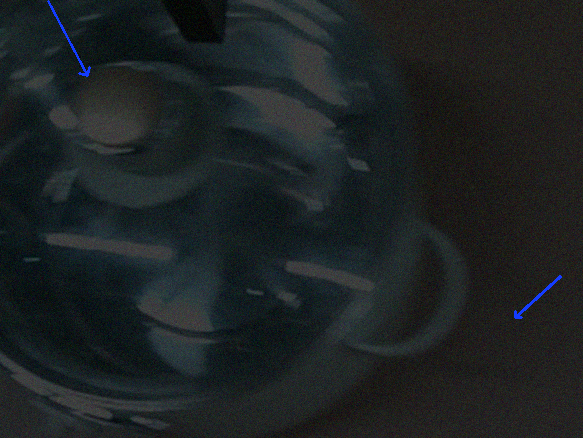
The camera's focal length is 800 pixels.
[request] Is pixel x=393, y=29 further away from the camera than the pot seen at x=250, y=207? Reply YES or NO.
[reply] YES
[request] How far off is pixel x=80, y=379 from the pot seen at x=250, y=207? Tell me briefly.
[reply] Approximately 14.1cm.
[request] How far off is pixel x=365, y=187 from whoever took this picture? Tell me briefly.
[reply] Maybe 40.8cm.
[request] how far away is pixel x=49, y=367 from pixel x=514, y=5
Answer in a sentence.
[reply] It comes to 38.9cm.
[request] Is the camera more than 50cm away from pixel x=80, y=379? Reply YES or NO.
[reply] NO
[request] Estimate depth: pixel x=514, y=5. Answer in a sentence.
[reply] It's 55.8cm away.
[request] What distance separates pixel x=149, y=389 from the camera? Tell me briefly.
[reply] Depth: 36.7cm.
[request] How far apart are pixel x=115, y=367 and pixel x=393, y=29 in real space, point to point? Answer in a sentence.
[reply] The distance is about 30.8cm.
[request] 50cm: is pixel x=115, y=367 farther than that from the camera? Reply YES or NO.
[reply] NO
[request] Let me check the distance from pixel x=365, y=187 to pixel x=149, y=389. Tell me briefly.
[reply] Straight line: 14.4cm.
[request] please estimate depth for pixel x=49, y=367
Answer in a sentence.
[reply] I'd say 38.1cm.
